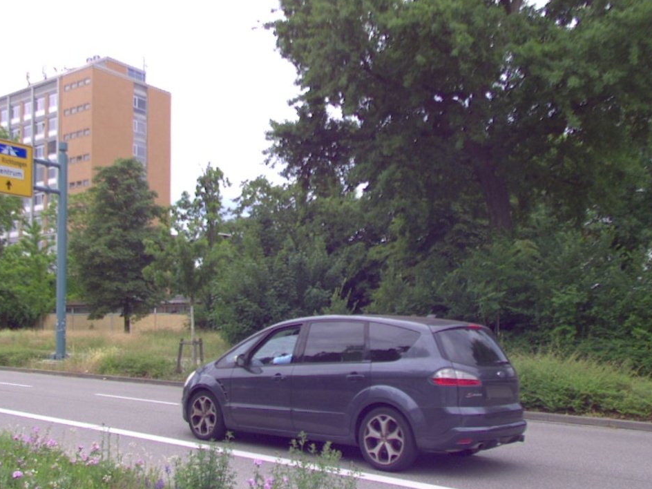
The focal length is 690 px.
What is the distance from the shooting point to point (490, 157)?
23.6 metres

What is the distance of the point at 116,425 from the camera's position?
10212 mm

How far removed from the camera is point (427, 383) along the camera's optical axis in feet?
22.4

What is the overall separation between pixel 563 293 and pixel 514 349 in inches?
539

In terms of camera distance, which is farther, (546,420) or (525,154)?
(525,154)

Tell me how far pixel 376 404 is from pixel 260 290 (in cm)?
2373

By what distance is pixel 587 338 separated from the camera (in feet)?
61.8

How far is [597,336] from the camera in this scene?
1850 centimetres

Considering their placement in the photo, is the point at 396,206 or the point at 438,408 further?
the point at 396,206

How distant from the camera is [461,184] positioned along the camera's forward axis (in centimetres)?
2490

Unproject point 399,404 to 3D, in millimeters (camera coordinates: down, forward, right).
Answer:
(1565, 6886, 735)

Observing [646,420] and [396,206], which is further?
[396,206]

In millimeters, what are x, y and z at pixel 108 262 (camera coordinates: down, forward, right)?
(1021, 38751, -12409)

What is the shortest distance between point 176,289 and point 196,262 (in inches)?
40.5

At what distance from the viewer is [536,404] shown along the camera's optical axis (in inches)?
245

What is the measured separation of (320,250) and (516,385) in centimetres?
2742

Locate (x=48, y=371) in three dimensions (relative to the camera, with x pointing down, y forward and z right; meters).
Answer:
(4.17, 22.69, -9.44)

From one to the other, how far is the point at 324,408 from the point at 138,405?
7155 millimetres

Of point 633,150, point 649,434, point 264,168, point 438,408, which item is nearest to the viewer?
point 438,408

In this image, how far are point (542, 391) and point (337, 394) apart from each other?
2213mm

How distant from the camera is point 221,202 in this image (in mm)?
45182

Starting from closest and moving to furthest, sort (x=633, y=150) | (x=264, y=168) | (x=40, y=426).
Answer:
(x=40, y=426), (x=633, y=150), (x=264, y=168)

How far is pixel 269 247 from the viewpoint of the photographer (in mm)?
32923
